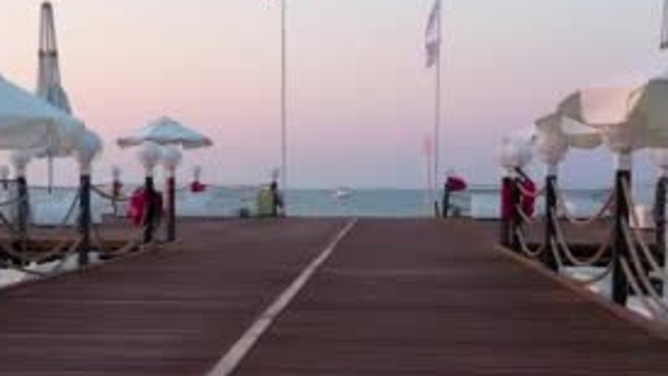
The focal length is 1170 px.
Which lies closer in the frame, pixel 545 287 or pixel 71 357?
pixel 71 357

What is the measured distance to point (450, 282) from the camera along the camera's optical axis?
34.3 ft

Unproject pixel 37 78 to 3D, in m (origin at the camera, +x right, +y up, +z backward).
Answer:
(-5.98, 2.21, -23.40)

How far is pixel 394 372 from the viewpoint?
5.38m

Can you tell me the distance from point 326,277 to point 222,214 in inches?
779

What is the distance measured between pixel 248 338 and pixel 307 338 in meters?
0.33

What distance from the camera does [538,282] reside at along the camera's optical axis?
10488mm

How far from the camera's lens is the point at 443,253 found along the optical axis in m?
14.6

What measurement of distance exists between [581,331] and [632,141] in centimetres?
446

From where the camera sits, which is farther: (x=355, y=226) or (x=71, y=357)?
(x=355, y=226)

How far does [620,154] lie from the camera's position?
10.7 m

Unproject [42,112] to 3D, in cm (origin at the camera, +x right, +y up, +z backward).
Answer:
(-351, 91, -1396)

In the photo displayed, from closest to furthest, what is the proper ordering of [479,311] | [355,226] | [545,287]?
1. [479,311]
2. [545,287]
3. [355,226]

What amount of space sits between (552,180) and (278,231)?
8.46 meters

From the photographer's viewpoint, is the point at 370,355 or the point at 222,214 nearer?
the point at 370,355

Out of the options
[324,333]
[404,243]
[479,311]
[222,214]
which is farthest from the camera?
[222,214]

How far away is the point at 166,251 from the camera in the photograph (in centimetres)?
1468

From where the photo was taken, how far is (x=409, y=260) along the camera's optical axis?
1322 centimetres

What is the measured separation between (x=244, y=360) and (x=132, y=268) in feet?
20.7

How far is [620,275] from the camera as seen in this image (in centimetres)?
953

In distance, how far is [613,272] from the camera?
9583 mm

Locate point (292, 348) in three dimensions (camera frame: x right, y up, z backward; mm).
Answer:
(-218, -846, -6126)

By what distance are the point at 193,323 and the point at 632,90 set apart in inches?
154
